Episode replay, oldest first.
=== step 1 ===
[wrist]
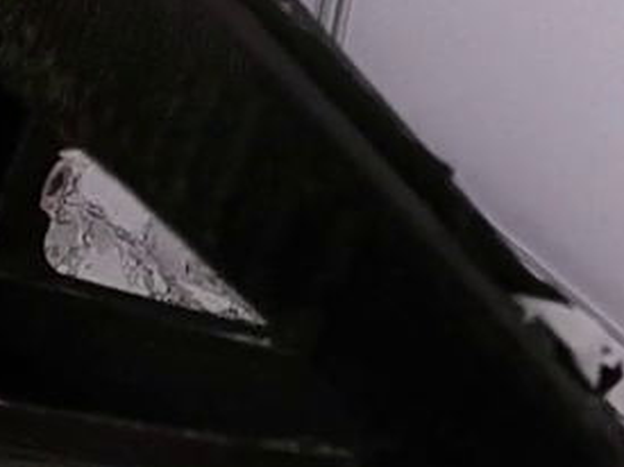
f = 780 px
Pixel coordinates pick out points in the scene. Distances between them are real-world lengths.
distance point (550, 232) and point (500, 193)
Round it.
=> 7 centimeters
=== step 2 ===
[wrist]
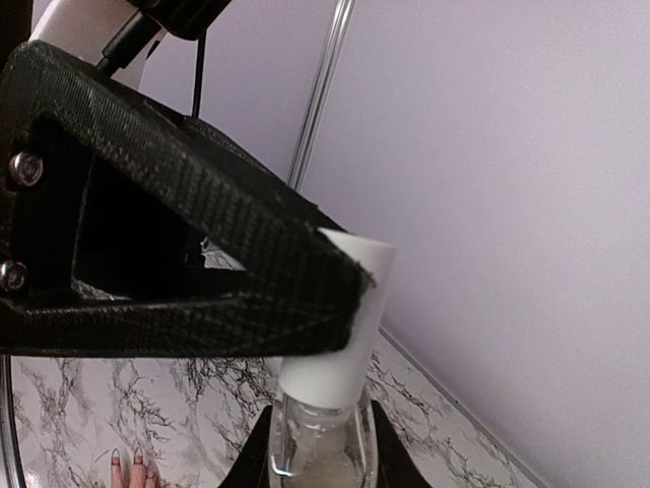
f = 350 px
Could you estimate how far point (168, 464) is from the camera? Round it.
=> 37 centimeters
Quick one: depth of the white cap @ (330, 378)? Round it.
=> 6 centimeters
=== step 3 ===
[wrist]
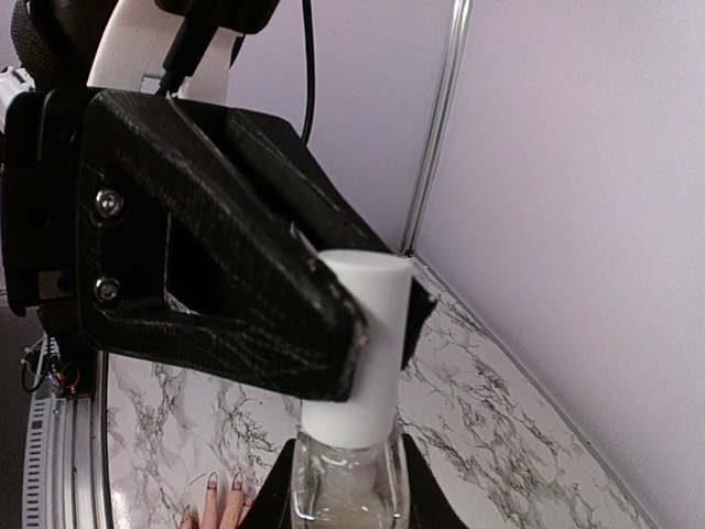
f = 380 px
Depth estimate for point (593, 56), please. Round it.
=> 47 centimeters
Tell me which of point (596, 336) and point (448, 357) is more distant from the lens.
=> point (448, 357)
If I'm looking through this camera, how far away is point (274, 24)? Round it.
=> 59 centimeters
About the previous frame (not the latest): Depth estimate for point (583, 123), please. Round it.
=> 41 centimeters
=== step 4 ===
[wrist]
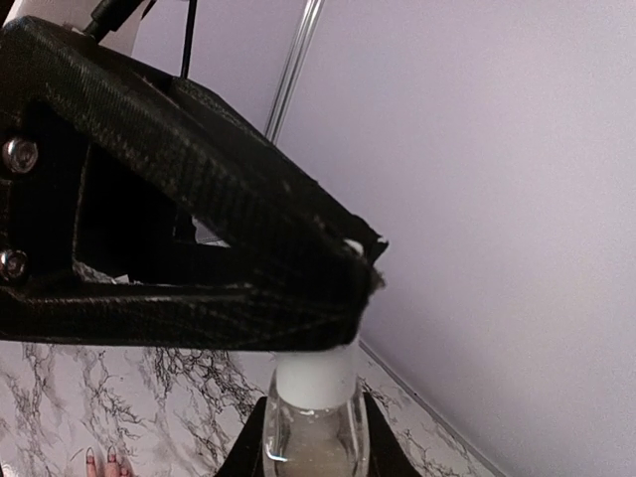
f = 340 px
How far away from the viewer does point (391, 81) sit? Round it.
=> 63 centimeters
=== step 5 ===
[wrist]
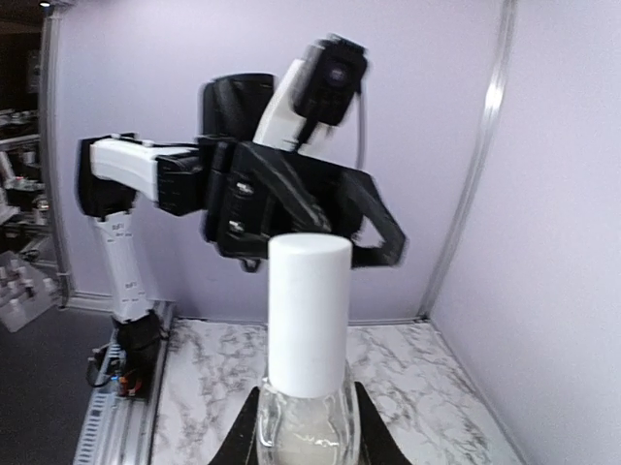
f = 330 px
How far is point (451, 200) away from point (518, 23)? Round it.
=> 51 centimeters
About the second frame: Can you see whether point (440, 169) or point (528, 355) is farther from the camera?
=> point (440, 169)
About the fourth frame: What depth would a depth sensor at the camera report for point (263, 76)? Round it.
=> 77 centimeters
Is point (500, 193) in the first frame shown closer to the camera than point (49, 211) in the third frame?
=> no
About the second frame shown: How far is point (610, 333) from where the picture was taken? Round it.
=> 40 centimeters
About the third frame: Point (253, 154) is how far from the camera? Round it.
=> 9 centimeters
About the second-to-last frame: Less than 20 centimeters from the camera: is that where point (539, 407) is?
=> no
